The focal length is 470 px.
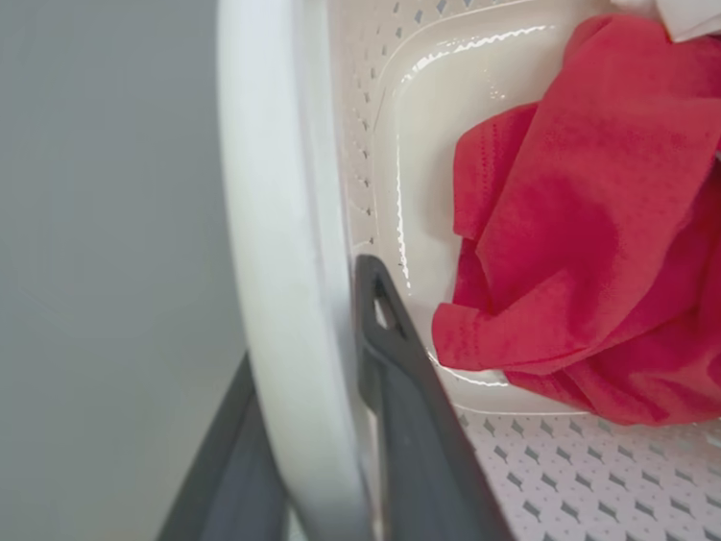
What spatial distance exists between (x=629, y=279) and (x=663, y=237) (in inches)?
0.63

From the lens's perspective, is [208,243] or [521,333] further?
[208,243]

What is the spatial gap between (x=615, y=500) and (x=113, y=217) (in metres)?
0.369

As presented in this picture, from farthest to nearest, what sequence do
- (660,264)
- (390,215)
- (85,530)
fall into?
(85,530)
(390,215)
(660,264)

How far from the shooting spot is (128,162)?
368mm

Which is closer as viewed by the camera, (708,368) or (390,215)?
(708,368)

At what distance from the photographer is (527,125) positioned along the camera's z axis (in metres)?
0.178

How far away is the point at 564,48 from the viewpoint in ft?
0.628

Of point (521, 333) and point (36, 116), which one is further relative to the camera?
point (36, 116)

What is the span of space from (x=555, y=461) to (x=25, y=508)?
38.5 cm

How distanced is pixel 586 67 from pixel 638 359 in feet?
0.342

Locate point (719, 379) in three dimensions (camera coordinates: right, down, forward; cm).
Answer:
(11.7, 3.5, 16.2)

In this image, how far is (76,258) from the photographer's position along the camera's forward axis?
0.360m

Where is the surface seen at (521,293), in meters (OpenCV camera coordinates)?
(0.059, 0.008, 0.180)

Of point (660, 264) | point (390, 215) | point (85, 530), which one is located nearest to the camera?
point (660, 264)

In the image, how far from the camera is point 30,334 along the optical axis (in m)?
0.353

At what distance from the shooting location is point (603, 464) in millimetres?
178

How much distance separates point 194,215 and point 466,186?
0.838 feet

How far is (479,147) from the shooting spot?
0.182m

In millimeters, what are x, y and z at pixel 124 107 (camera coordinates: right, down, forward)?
(-198, -137, 370)

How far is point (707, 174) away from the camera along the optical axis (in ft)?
0.479

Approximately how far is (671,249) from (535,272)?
4.4 cm

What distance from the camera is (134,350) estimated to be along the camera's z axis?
1.182ft
